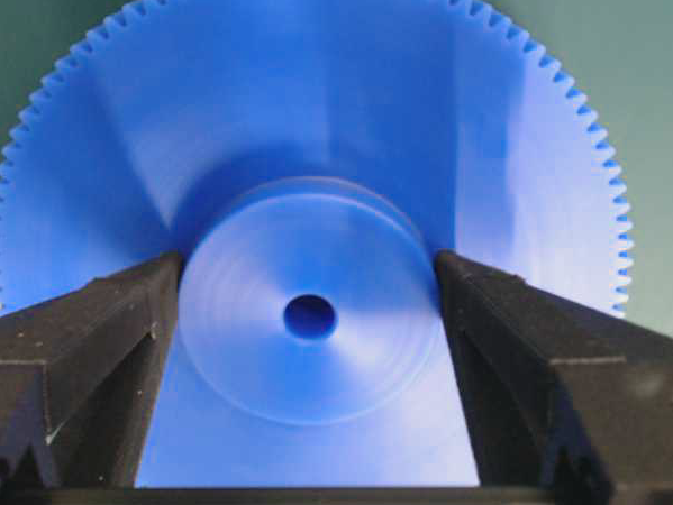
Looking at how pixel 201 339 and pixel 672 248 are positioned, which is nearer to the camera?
pixel 201 339

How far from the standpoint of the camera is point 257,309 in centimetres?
16.4

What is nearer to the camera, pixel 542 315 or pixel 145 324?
pixel 542 315

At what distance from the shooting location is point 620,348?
98 mm

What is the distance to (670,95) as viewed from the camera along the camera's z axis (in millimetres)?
198

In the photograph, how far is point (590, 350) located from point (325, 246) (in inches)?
2.86

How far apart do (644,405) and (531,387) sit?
1.6cm

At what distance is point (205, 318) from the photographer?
164 millimetres

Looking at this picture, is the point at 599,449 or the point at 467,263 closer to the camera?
the point at 599,449

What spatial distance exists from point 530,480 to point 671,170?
12.4 cm

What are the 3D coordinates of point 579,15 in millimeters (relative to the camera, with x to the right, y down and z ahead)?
(64, -63, 189)

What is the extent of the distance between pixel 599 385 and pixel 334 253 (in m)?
0.079

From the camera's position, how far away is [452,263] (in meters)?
0.149

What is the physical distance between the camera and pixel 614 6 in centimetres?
18.9

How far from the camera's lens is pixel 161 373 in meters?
0.152

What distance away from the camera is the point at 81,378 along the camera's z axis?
111 millimetres

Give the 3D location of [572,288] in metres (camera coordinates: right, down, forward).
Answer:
(0.059, 0.009, 0.181)
